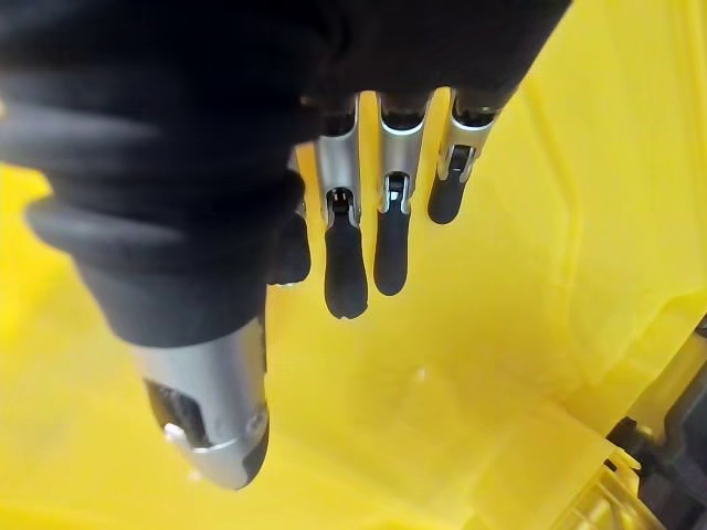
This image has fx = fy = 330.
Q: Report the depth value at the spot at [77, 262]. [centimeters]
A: Looks like 4.9 centimeters.
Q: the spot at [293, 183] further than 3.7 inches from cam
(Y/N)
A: N
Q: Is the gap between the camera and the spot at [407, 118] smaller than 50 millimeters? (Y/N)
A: N
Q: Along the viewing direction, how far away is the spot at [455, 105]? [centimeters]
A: Roughly 11.0 centimeters.
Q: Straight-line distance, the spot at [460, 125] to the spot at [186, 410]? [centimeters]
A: ~11.8 centimeters
